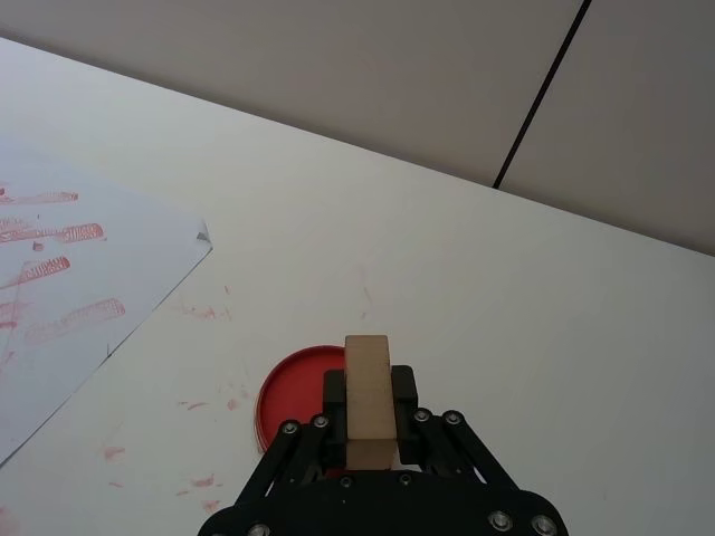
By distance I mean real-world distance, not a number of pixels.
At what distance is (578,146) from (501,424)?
0.230m

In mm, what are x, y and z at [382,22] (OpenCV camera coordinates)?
(16, -174, 310)

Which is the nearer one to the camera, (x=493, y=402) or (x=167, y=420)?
(x=167, y=420)

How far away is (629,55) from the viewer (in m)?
0.291

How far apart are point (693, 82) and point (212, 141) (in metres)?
0.334

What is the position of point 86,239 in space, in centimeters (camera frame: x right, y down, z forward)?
(-15.0, -1.6, 23.9)

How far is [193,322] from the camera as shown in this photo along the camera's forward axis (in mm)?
223

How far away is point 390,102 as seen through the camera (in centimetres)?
34.6

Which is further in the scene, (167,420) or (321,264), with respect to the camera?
(321,264)

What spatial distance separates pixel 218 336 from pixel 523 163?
0.893 feet

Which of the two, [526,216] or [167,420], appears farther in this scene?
[526,216]

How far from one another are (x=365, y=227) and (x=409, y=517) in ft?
0.692

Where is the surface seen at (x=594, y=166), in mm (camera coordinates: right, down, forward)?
(186, -80, 345)

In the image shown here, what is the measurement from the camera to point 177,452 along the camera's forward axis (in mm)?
184

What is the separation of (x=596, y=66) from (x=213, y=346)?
0.306m

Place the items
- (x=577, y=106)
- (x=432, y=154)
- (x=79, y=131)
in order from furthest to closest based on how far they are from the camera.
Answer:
(x=432, y=154) → (x=577, y=106) → (x=79, y=131)

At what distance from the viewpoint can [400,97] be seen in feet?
1.123

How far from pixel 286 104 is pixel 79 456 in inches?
11.40

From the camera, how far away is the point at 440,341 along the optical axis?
0.247 m

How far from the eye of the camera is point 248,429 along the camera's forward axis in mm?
195

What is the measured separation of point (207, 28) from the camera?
0.337 m

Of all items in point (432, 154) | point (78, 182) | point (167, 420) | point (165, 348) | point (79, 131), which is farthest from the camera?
point (432, 154)

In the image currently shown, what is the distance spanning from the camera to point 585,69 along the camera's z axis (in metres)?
0.302
